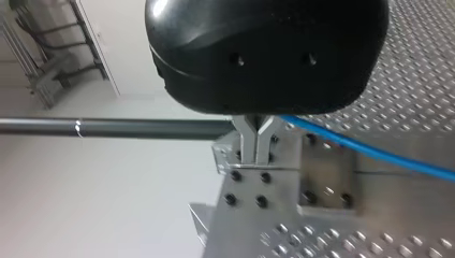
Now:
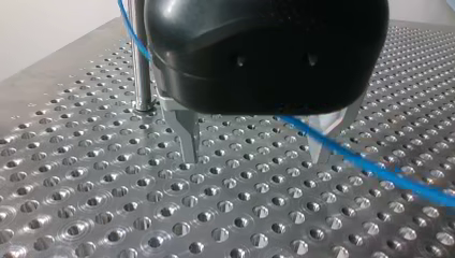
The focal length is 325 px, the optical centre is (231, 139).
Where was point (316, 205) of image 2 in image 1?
out of view
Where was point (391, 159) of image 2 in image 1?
out of view
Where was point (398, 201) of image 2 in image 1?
out of view
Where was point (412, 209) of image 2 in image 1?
out of view
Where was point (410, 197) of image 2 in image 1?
out of view
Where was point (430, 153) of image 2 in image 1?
out of view
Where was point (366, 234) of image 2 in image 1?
out of view
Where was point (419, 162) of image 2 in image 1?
out of view
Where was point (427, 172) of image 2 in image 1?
out of view
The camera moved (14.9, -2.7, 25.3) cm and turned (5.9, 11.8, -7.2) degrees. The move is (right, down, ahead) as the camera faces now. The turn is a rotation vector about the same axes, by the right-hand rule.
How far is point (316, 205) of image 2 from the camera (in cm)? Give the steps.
Match in image 1: out of view, so can't triangulate
Estimated depth ≈ 19.0 cm
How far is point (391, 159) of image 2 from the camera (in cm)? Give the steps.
Match in image 1: out of view, so can't triangulate
Estimated depth ≈ 23.8 cm
